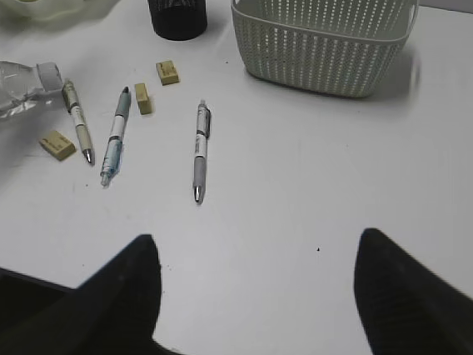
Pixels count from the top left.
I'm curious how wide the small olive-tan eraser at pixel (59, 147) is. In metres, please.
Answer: 0.022 m
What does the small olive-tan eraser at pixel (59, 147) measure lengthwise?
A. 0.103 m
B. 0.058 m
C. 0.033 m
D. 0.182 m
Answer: C. 0.033 m
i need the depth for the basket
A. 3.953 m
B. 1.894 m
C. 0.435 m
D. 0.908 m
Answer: C. 0.435 m
